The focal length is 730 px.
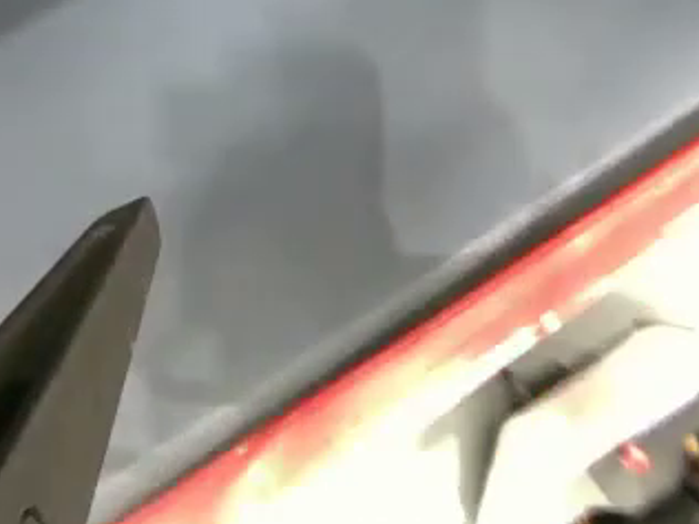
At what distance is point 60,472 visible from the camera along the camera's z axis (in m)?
0.093

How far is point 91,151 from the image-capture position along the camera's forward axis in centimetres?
22.3

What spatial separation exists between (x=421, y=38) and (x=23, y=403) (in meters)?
0.175

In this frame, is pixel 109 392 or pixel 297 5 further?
pixel 297 5

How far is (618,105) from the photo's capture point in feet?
0.714

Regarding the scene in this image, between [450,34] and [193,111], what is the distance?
8.4 cm

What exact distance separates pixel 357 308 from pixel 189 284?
0.163 ft

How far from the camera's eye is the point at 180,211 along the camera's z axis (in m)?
0.218

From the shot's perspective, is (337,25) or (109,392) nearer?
(109,392)

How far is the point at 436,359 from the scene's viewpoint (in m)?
0.206

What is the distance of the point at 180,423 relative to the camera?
0.671ft

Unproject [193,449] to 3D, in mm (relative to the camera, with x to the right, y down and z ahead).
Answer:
(-43, 52, 202)

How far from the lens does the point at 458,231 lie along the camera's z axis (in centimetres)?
21.2

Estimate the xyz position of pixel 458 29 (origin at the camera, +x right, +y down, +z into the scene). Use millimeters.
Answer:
(35, -73, 225)

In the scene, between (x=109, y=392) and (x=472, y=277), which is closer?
(x=109, y=392)

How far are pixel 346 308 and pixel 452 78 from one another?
79 millimetres

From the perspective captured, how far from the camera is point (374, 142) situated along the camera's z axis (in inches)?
8.63

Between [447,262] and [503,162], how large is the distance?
3.6cm

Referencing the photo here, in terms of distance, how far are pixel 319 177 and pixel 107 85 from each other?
7.3 cm

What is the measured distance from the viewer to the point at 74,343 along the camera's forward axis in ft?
0.322

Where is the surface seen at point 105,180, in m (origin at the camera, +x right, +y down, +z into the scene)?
(-0.073, -0.025, 0.221)
